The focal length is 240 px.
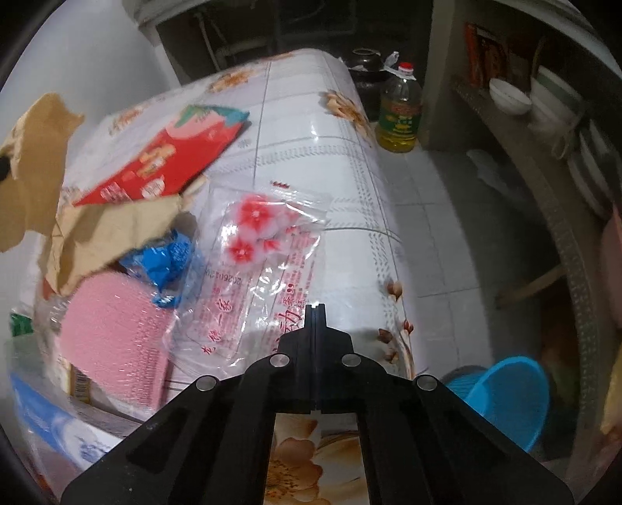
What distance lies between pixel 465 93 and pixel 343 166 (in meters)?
0.657

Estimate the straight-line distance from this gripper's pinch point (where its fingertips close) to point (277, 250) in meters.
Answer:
0.048

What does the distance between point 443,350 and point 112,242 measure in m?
0.663

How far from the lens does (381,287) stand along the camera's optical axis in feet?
0.464

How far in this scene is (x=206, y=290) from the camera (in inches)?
5.34

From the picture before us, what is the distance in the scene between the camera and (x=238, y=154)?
20.1 cm

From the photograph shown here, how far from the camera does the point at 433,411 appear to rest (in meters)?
0.051

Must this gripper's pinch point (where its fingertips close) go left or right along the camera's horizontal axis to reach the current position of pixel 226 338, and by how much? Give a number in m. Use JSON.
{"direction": "left", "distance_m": 0.054}

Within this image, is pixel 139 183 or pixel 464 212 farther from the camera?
pixel 464 212

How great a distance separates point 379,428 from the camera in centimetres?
4.8

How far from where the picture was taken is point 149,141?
25.6cm

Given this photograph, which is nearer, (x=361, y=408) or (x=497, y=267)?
(x=361, y=408)

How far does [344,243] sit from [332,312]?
4.5 centimetres

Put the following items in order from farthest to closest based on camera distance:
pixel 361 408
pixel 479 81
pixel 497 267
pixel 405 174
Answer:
pixel 405 174 > pixel 497 267 > pixel 479 81 > pixel 361 408

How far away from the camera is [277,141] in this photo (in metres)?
0.202

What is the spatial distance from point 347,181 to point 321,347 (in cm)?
12.8

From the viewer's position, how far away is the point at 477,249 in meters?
0.618

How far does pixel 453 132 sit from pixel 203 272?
95.4 cm

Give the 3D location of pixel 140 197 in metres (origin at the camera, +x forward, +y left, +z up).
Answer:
(0.183, 0.173, 0.055)

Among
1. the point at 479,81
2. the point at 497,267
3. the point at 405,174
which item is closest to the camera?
the point at 479,81

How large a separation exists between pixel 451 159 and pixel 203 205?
931 mm

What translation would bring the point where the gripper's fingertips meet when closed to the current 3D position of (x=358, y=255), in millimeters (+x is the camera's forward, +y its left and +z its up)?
(18, -25, 35)

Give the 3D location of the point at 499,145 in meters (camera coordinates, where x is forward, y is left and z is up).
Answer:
(0.712, -0.782, 0.458)

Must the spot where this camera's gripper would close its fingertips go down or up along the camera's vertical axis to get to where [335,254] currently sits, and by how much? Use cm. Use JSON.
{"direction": "up", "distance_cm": 3.6}

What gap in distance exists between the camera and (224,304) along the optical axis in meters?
0.135

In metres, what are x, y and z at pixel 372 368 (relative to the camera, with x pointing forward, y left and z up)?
(0.074, -0.020, -0.040)

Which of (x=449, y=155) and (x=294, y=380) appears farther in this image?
(x=449, y=155)
